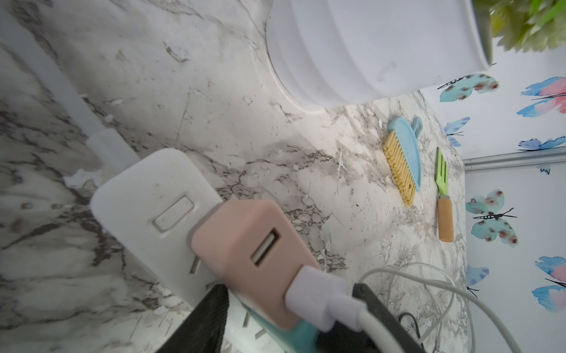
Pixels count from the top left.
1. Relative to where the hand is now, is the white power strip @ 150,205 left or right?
left
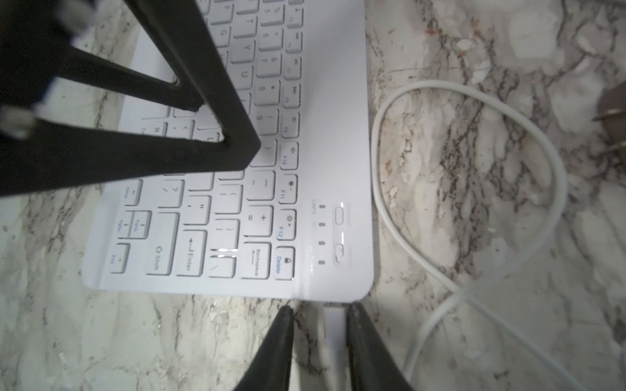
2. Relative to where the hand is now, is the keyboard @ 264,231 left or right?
left
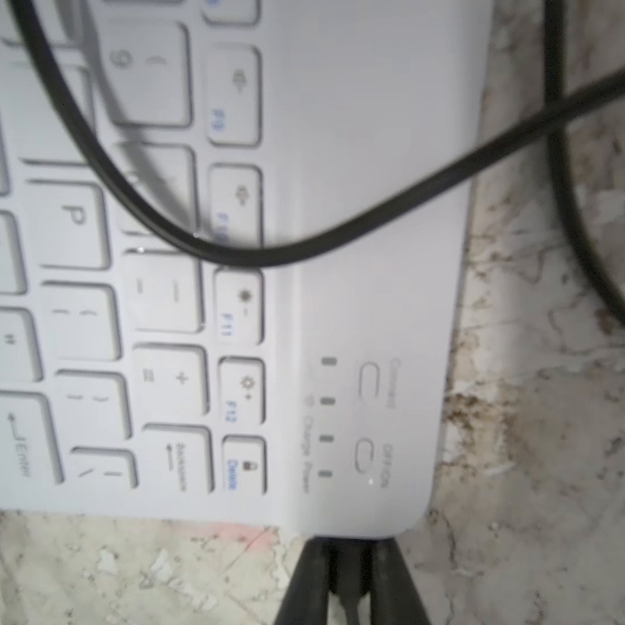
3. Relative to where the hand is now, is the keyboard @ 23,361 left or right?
left
